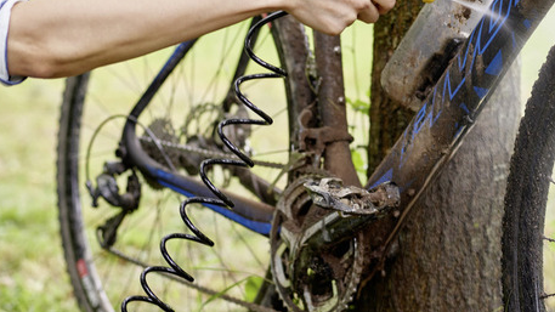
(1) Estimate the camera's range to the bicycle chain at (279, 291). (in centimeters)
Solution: ~185.4cm
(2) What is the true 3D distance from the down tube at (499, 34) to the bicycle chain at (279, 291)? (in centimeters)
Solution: ~49.1cm
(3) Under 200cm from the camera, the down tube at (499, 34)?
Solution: Yes
